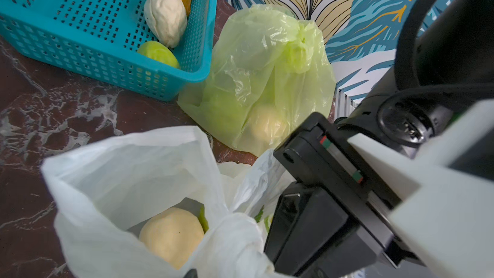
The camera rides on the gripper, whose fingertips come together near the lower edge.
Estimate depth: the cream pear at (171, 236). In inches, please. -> About 8.9 inches
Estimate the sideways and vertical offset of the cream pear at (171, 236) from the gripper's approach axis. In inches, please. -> Left 3.7 inches, down 3.3 inches
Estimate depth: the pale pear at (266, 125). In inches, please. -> About 14.2 inches
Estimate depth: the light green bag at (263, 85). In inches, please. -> About 12.5 inches
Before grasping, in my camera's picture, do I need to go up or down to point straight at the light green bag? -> Up
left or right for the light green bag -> Right
